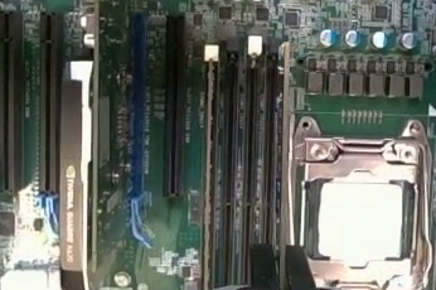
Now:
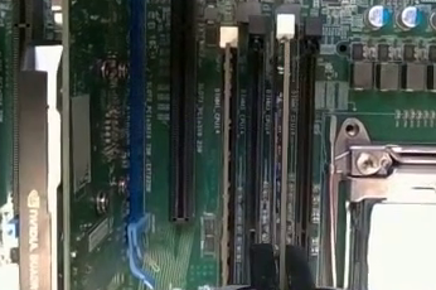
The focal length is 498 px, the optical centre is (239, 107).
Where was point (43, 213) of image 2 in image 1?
[77, 181]
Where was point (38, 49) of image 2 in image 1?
[73, 63]
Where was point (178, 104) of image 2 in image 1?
[172, 104]
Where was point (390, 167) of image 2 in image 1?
[336, 154]
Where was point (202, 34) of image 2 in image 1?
[190, 50]
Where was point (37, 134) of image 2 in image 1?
[73, 126]
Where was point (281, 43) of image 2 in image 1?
[252, 58]
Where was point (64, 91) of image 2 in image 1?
[94, 95]
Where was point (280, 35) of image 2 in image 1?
[251, 52]
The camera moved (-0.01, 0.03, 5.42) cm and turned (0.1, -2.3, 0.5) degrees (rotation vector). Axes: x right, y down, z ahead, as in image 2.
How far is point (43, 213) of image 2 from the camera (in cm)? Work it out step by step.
Same point in image 1: (77, 181)
Lens distortion: small
Without the rotation = (77, 181) rotated by (-0.1, 2.3, -0.5) degrees = (99, 182)
Parallax in x = 99 - 43 = 56 px
Pixels from centre = 99 - 239 = -140 px
Depth = (focal length * move right - pixels from centre * move ahead) / parallax = (498 * (-0.01) - (-140) * 5.42) / 56 = (-4.98 - (-758.8)) / 56 = 753.82 / 56 = 13.5 cm
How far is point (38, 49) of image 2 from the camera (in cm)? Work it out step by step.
Same point in image 1: (73, 63)
Lens distortion: small
Without the rotation = (73, 63) rotated by (-0.1, 2.3, -0.5) degrees = (95, 66)
Parallax in x = 95 - 38 = 57 px
Pixels from centre = 95 - 239 = -144 px
Depth = (focal length * move right - pixels from centre * move ahead) / parallax = (498 * (-0.01) - (-144) * 5.42) / 57 = (-4.98 - (-780.48)) / 57 = 775.5 / 57 = 13.6 cm
